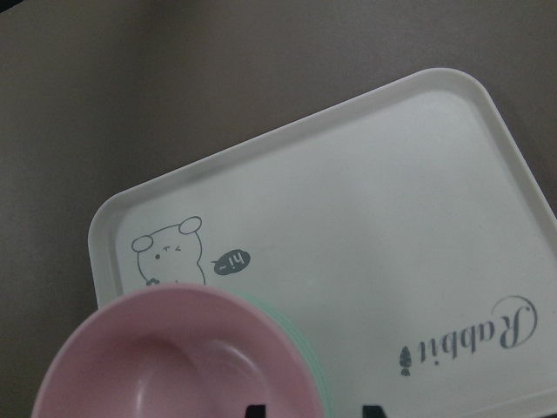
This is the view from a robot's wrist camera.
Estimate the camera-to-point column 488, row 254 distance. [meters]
0.253
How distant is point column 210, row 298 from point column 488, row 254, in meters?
0.176
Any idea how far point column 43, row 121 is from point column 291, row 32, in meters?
0.236
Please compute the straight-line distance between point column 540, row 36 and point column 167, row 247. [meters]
0.307
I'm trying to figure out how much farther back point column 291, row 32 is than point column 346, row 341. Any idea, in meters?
0.066
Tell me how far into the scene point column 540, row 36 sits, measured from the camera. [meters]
0.279
